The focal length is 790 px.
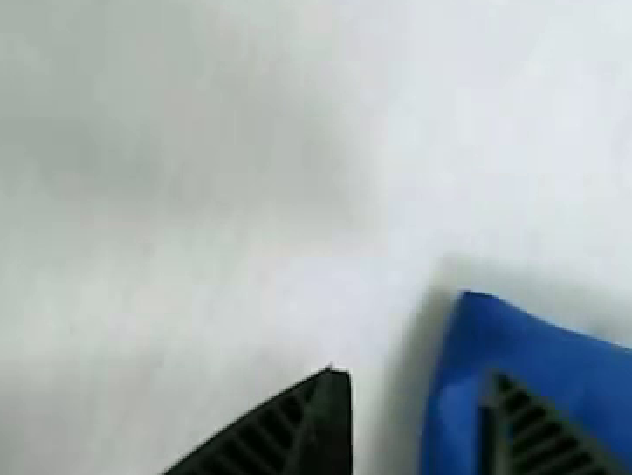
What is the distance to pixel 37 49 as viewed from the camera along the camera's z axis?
0.523ft

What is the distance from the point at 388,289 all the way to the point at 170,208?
4.7 centimetres

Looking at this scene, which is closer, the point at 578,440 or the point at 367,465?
the point at 578,440

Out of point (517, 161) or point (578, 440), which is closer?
point (578, 440)

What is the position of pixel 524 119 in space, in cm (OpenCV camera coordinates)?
(4.2, -2.4, 15.9)

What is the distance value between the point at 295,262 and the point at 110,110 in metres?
0.046

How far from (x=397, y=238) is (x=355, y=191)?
1.3 centimetres

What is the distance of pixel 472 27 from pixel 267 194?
52mm

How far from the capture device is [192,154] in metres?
0.161

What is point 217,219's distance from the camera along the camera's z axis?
0.533 ft

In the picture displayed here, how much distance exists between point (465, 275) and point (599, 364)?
3.3 centimetres

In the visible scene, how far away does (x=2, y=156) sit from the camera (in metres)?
0.162

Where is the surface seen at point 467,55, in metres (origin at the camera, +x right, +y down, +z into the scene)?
(0.030, -0.036, 0.158)

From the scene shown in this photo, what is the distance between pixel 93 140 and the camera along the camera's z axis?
16.1 cm

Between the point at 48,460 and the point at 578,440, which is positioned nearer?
the point at 578,440

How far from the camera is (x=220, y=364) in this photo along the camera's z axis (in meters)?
0.165

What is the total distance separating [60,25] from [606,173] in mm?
112

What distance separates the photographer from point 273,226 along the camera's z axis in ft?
0.532

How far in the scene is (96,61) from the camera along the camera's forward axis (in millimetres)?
159

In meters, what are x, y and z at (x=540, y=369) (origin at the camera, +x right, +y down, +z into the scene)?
(0.046, 0.027, 0.157)

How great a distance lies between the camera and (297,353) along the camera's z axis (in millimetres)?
165
